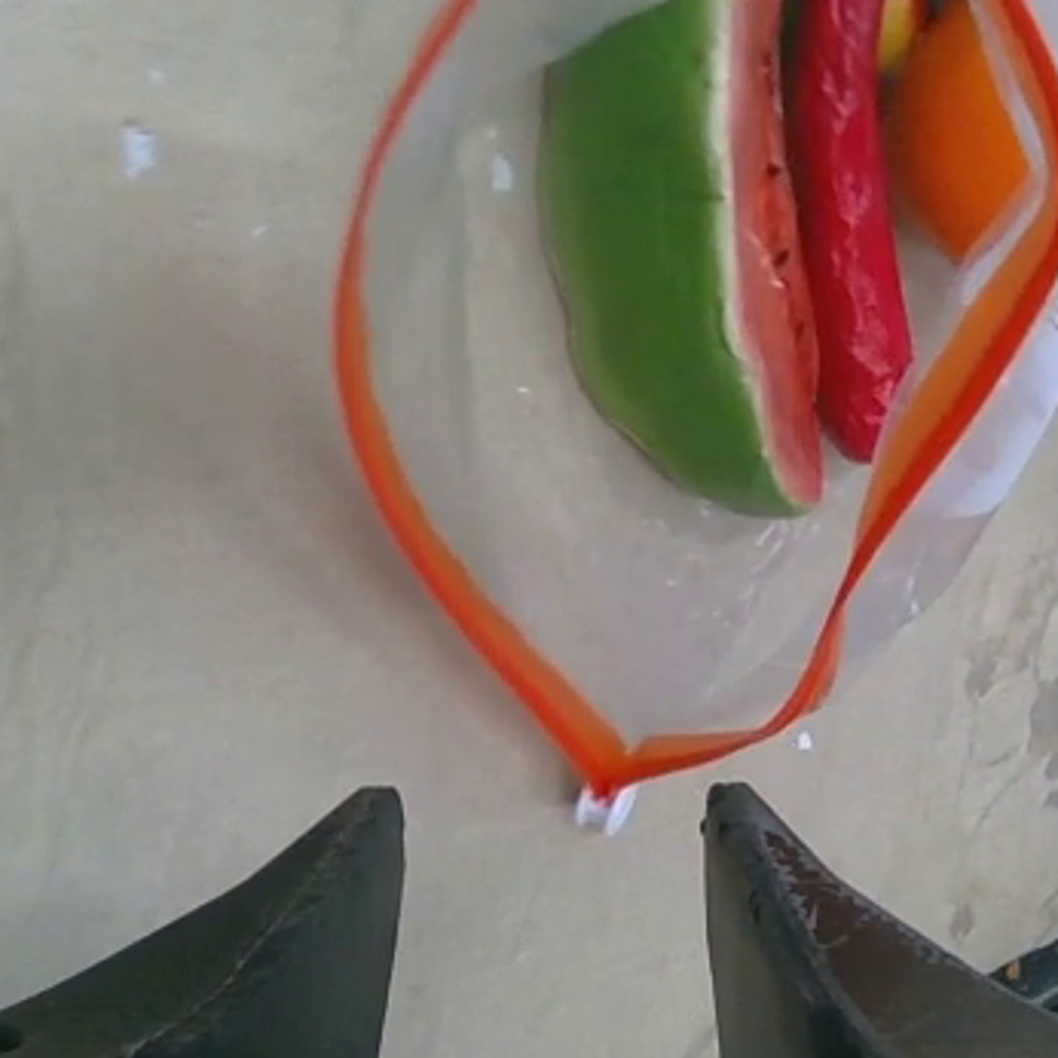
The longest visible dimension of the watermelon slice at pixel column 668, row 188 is 96 millimeters.
